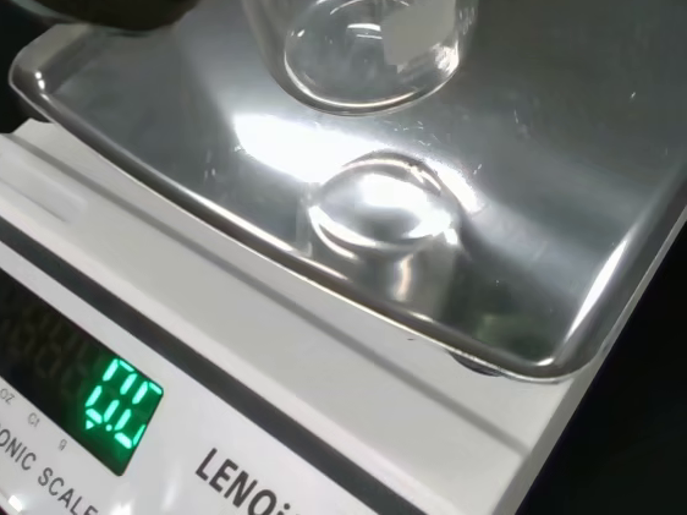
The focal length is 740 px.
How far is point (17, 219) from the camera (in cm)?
22.7
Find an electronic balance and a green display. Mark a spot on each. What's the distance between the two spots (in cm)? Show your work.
Electronic balance: at (237, 300), depth ≈ 19.5 cm
Green display: at (88, 389), depth ≈ 20.2 cm
Offset in the image plane ≈ 4.8 cm
Depth offset = 20.2 - 19.5 = 0.7 cm
Straight-line distance = √(offset in the image plane² + depth offset²) = √(4.8² + 0.7²) = 4.9 cm
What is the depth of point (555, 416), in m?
0.170
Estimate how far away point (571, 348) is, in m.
0.156
